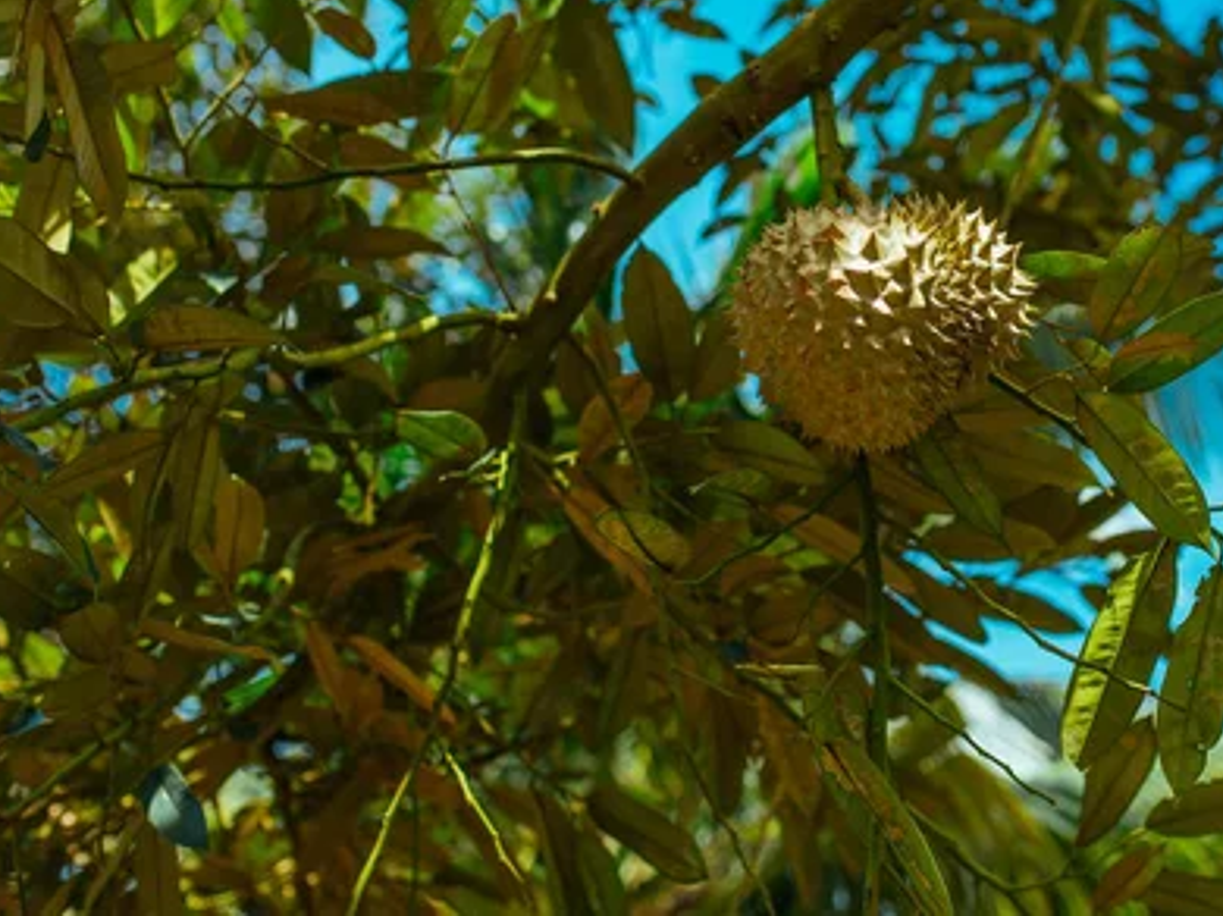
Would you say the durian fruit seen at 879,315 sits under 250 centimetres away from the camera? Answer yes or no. yes
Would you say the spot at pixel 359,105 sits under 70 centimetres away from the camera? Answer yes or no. no
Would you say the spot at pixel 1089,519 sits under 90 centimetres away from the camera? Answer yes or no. no
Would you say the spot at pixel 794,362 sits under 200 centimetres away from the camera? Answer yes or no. yes
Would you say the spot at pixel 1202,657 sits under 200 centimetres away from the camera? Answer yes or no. yes
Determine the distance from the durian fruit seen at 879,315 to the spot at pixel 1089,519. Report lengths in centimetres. 37.6
